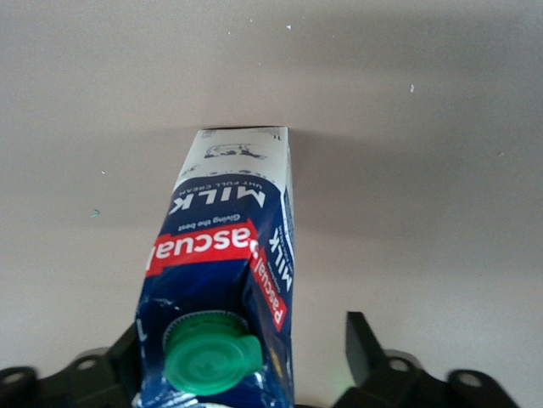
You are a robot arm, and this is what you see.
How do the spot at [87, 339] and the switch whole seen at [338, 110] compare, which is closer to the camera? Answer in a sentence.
I'd need a view that shows the switch whole, and this one doesn't.
please estimate depth for the carton seen at [224, 237]
Round it. Tell me briefly.
Looks like 13 centimeters.
